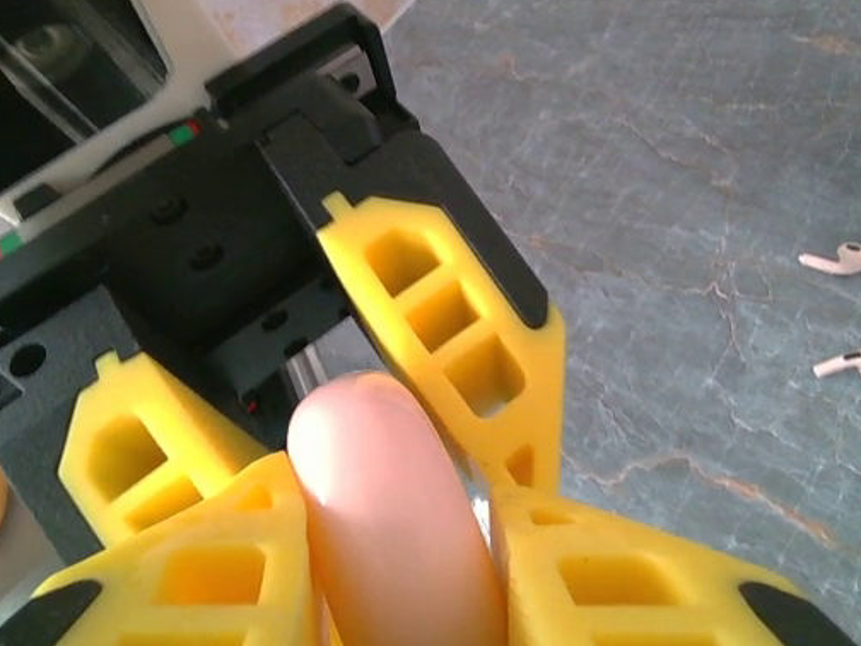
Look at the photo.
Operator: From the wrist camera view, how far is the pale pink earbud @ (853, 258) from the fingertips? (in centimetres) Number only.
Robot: 31.5
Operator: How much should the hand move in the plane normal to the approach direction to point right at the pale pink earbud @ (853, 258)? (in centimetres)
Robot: right by 21.2 / down by 7.0
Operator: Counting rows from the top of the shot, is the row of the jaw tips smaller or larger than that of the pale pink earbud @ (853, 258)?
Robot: larger
